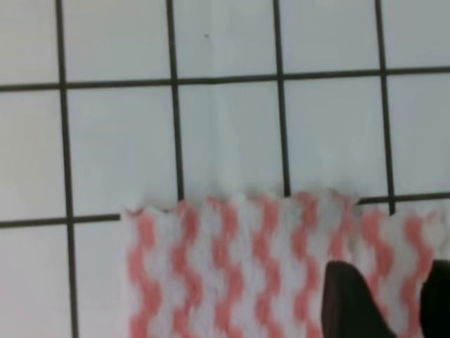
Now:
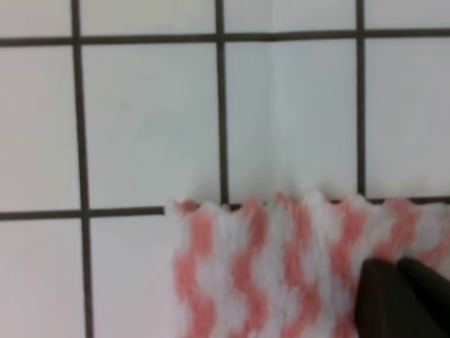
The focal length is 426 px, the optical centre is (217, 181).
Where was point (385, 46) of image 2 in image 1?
[300, 86]
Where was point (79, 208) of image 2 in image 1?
[65, 215]
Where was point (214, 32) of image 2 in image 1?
[169, 77]
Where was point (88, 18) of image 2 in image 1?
[72, 70]
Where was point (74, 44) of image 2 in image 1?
[61, 89]
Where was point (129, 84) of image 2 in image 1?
[105, 118]
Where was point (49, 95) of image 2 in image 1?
[41, 129]
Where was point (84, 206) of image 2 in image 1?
[69, 214]
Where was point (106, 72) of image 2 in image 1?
[86, 110]
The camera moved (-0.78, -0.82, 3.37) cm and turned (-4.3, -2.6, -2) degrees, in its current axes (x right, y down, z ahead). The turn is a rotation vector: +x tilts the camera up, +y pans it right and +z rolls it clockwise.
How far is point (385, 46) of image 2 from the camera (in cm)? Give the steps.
Same point in image 1: (300, 86)
Lens distortion: small
Corrected for the turn = (300, 86) rotated by (4.3, 2.6, 2) degrees = (326, 54)
Disparity in x = 326 - 385 = -59 px
Pixels from centre = 326 - 217 = 109 px
Depth = (focal length * move right - pixels from centre * move ahead) / disparity = (426 * (-0.78) - 109 * 3.37) / (-59) = (-332.28 - 367.33) / (-59) = -699.61 / (-59) = 11.9 cm
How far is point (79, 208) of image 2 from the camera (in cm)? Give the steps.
Same point in image 1: (65, 215)
Lens distortion: small
Corrected for the turn = (65, 215) rotated by (4.3, 2.6, 2) degrees = (86, 178)
Disparity in y = 178 - 208 = -30 px
Pixels from centre = 178 - 181 = -3 px
Depth = (focal length * move down - pixels from centre * move ahead) / disparity = (426 * (-0.82) - (-3) * 3.37) / (-30) = (-349.32 - (-10.11)) / (-30) = -339.21 / (-30) = 11.3 cm
